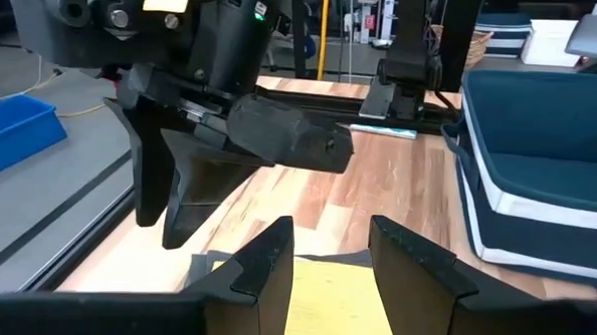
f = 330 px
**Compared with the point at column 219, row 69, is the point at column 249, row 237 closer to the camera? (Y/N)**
N

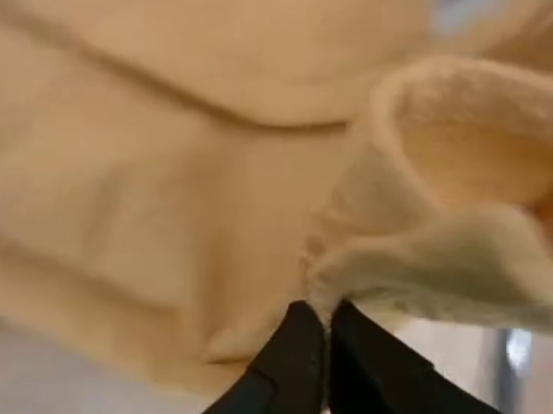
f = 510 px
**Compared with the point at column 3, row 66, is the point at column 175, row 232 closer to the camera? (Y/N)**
N

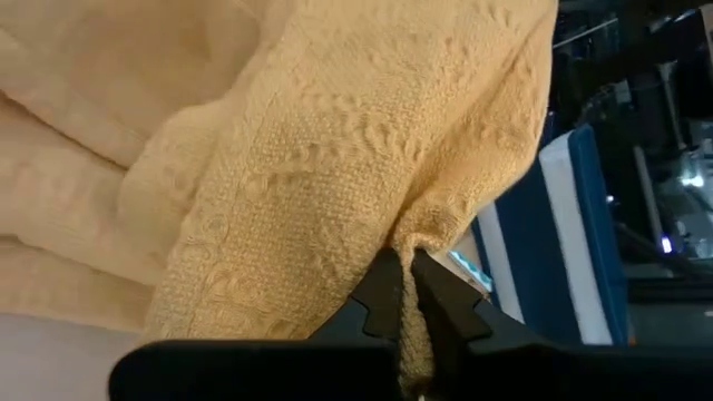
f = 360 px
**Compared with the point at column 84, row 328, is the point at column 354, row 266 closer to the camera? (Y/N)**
Y

